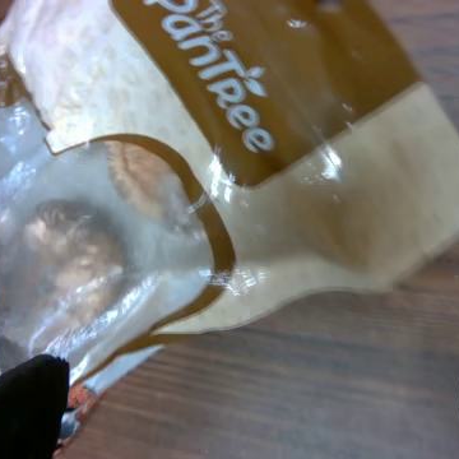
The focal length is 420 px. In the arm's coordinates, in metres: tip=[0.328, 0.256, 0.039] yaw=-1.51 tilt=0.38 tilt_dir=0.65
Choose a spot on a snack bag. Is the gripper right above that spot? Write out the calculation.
Snack bag: pixel (184, 161)
Going straight down, the gripper lands at: (297, 314)
Offset right in the picture ≈ -0.037 m
Offset up in the picture ≈ 0.051 m
Picture right, in the arm's axes = (cos(yaw), sin(yaw)) = (cos(-1.51), sin(-1.51)) = (0.061, -0.998)
Picture up, in the arm's axes = (-sin(yaw), cos(yaw)) = (0.998, 0.061)
Move = offset right × picture right + offset up × picture up = -0.037 × (0.061, -0.998) + 0.051 × (0.998, 0.061) = (0.049, 0.040) m
Goal = tip + move = (0.328, 0.256) + (0.049, 0.040) = (0.377, 0.296) m
Distance to move = √(0.049² + 0.040²) = 0.063 m
Lined up (within 0.02 m)? 0.063 ≥ 0.02, so no
